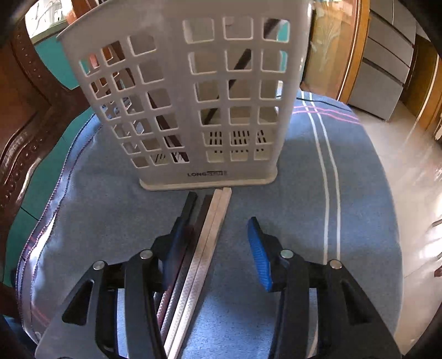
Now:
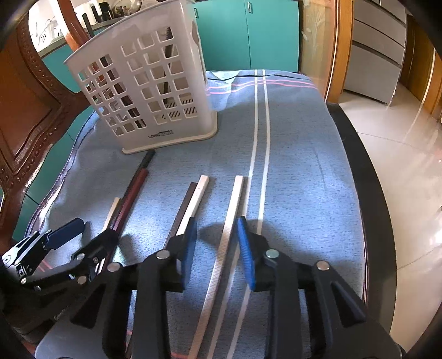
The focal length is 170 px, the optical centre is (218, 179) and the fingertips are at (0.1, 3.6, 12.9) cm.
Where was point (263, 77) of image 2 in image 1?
[311, 102]
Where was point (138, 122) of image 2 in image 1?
[176, 154]
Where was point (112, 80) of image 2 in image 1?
[146, 82]
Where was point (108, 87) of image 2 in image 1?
[136, 94]
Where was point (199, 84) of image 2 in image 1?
[287, 120]
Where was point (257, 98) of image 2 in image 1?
[316, 135]
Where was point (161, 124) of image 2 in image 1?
[214, 163]
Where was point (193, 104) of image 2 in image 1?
[272, 144]
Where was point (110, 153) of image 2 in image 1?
[123, 185]
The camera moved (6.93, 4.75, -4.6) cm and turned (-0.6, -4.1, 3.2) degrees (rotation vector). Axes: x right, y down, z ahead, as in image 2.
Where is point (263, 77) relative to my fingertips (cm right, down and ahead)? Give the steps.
Same point in image 1: (311, 102)
Lens distortion: too large to triangulate
Depth by eye ≈ 23.4 cm
Right of the camera ≈ 7.3 cm
Down from the camera ≈ -16.6 cm
From the fingertips = (right, down, depth) - fingertips = (7.3, -16.6, 23.4) - (0.1, 3.6, 12.9) = (7.2, -20.2, 10.5) cm
Between the fingers? no
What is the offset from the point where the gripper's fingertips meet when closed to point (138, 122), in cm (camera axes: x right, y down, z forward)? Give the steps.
Same point in image 1: (176, 154)
Lens distortion: too large to triangulate
Depth by eye ≈ 17.6 cm
Right of the camera ≈ -9.4 cm
Down from the camera ≈ -6.7 cm
From the fingertips = (right, down, depth) - fingertips = (-9.4, -6.7, 17.6) - (0.1, 3.6, 12.9) = (-9.5, -10.3, 4.7) cm
Between the fingers? no
